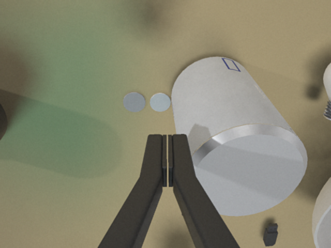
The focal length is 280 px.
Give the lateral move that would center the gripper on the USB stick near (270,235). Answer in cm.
Roughly 13.8cm right.

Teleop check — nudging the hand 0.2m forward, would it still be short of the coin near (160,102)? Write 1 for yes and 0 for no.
0

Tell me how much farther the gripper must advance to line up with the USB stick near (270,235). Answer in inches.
It's 4.4in.

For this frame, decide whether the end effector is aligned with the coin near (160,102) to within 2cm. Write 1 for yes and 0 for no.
0

